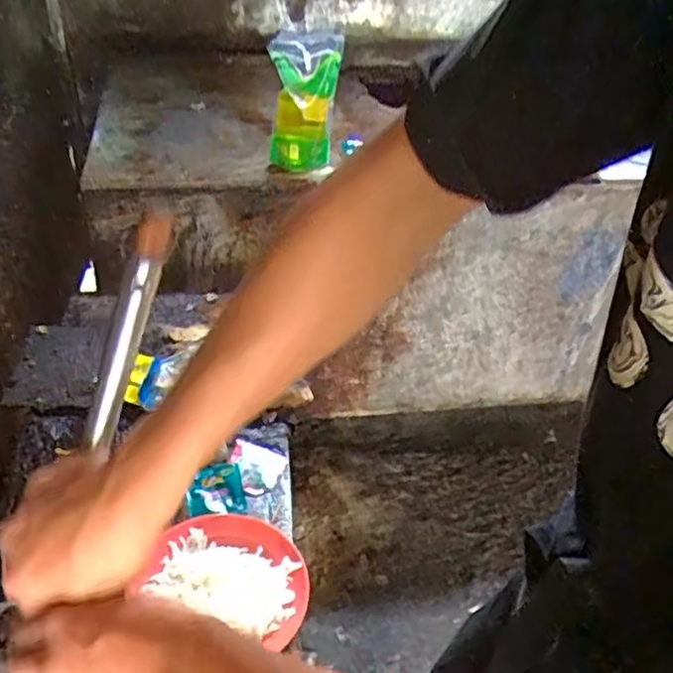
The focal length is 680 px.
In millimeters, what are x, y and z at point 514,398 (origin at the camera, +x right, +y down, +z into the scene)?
(489, 170, 1872)

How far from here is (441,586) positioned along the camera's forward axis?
1586 millimetres

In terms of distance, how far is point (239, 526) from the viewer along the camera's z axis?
910 millimetres

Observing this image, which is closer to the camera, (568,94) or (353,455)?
(568,94)

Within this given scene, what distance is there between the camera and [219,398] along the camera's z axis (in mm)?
400

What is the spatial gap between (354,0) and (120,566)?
2091mm

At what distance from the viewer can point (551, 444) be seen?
1.853 m

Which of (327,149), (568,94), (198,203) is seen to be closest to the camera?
(568,94)

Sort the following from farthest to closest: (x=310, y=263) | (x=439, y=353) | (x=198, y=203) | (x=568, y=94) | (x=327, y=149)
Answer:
1. (x=439, y=353)
2. (x=327, y=149)
3. (x=198, y=203)
4. (x=310, y=263)
5. (x=568, y=94)

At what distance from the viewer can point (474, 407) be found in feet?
6.086

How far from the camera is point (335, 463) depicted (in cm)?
175.3

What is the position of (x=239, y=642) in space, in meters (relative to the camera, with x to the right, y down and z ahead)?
(-0.053, 0.167, 0.372)

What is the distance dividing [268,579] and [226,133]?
106.0 centimetres

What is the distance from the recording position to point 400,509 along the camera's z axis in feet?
5.616

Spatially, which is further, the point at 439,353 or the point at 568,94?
the point at 439,353

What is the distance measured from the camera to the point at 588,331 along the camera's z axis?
181.7 cm

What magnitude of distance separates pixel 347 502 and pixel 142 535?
1347 mm

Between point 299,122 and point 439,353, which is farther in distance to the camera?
point 439,353

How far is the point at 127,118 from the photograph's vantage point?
4.282 feet

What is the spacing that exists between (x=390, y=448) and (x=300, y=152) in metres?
0.802

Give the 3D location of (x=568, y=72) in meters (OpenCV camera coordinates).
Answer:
(0.115, -0.131, 0.339)

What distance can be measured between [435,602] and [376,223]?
1352 millimetres

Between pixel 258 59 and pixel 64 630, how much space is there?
4.508 ft
